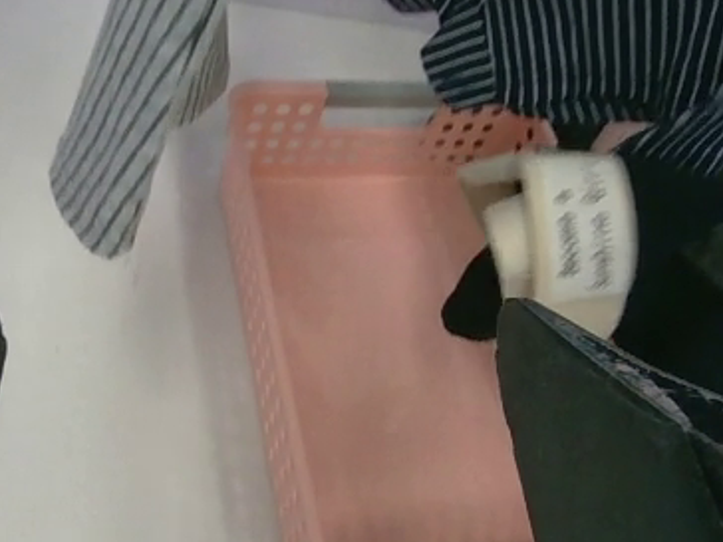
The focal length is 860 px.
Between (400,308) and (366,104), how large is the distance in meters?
0.130

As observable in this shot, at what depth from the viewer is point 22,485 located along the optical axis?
0.427 meters

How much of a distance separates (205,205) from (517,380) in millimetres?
429

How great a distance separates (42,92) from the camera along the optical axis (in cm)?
55.2

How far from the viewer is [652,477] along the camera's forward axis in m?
0.097

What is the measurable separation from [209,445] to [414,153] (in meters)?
0.239

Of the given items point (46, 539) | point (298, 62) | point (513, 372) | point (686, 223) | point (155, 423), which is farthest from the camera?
point (298, 62)

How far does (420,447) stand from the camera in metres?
0.506

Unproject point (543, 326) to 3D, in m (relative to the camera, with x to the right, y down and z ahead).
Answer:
(0.026, 0.008, 0.131)

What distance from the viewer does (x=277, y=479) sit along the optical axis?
0.447m

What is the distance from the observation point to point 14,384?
0.451m

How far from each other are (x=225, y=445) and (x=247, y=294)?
0.279 ft

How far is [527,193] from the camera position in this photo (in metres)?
0.328

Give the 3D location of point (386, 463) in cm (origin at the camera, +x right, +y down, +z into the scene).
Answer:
(1.2, 10.7, 49.5)

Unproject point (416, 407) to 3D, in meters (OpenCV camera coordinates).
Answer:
(0.030, 0.080, 0.518)

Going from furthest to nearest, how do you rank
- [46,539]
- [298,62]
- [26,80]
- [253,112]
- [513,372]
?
[298,62]
[26,80]
[253,112]
[46,539]
[513,372]

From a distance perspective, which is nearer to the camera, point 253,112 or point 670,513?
point 670,513

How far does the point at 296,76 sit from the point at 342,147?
0.103 m

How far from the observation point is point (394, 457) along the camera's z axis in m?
0.498

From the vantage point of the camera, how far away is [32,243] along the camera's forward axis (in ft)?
1.624

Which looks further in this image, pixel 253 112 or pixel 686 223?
pixel 253 112

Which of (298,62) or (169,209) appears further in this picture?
(298,62)

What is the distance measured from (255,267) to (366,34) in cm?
28.7
